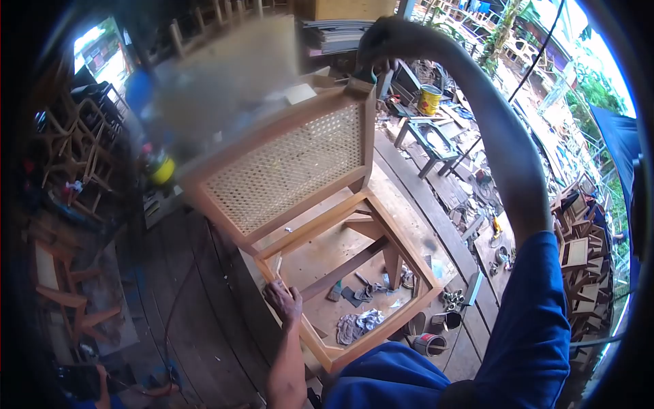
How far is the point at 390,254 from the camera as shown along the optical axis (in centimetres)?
84.2

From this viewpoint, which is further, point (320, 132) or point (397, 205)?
point (397, 205)

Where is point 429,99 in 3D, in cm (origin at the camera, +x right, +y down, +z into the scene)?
(146.4, -156.8, 244.7)

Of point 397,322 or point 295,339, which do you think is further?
point 397,322

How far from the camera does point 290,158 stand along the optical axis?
1.518 ft

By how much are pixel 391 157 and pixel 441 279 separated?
1271 mm

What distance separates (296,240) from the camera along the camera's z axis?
70.1 centimetres

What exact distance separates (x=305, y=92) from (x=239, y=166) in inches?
38.84

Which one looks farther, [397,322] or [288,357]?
[397,322]

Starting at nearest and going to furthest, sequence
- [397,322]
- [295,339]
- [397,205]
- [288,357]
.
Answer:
1. [288,357]
2. [295,339]
3. [397,322]
4. [397,205]

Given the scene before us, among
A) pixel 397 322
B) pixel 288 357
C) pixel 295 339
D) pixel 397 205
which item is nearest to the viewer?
pixel 288 357

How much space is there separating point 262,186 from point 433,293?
2.193ft

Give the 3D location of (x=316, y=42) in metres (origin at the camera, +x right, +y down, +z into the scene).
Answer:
(-0.110, -1.558, 1.498)

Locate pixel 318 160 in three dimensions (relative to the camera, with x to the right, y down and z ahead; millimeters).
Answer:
(-23, -121, 520)

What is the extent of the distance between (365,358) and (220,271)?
1350mm

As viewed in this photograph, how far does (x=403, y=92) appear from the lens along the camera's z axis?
86.31 inches

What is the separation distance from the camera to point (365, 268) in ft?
3.613

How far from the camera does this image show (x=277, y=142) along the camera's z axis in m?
0.408

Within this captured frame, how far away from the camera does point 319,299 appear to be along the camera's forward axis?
1.047m

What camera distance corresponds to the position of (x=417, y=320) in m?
1.220

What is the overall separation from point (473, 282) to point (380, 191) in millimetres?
1201

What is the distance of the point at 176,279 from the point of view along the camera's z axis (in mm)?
1458

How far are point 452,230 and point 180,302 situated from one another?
2.568m
